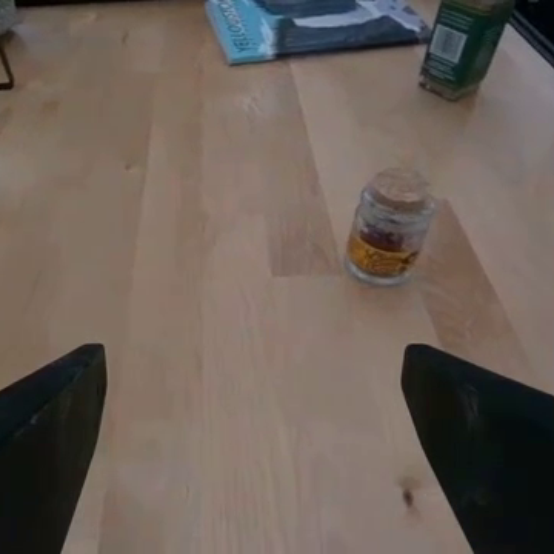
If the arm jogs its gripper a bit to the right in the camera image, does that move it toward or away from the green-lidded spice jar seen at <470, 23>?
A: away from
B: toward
B

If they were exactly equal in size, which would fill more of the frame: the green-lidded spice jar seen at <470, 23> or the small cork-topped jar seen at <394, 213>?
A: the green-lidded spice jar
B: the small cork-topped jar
B

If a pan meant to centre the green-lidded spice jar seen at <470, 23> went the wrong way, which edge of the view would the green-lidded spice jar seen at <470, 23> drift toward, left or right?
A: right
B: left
A

